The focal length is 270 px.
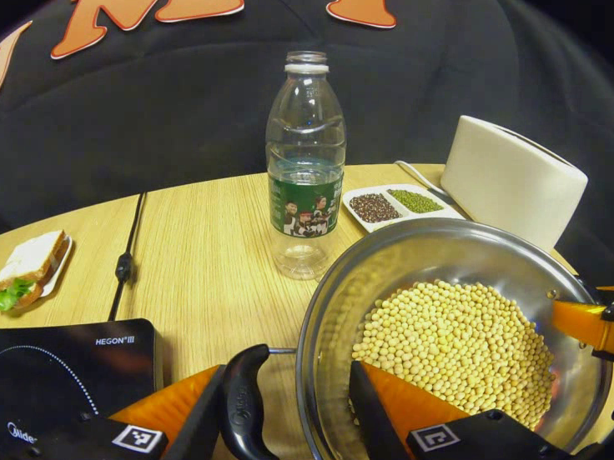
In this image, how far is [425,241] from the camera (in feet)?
0.69

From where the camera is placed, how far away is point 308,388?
0.340ft

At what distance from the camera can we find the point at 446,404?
0.08 meters

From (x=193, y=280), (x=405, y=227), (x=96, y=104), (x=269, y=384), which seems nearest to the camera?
(x=269, y=384)

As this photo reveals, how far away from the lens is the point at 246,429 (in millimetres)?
82

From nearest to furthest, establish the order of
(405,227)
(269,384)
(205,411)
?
(205,411) → (269,384) → (405,227)

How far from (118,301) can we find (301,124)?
0.745 ft

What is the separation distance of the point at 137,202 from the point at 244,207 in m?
0.19

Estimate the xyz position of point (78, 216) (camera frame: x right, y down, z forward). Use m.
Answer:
(-0.398, -0.041, 0.337)

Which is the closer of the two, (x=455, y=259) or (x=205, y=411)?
(x=205, y=411)

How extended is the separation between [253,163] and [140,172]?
0.22m

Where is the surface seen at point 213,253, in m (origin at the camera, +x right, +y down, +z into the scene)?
(-0.104, 0.029, 0.283)

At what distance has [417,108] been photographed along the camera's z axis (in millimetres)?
470

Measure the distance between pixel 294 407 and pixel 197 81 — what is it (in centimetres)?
50.3

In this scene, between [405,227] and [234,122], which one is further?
[234,122]

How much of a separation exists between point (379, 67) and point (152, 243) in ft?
1.66

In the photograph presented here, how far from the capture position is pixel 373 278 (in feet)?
0.66

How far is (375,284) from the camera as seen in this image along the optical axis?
0.675 feet

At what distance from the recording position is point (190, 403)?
8.4cm

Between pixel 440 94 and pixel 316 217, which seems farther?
pixel 440 94

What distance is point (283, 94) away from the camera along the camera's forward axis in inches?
6.52

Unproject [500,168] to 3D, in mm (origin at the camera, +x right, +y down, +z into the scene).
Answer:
(257, -98, 271)

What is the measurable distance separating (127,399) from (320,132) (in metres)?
0.23
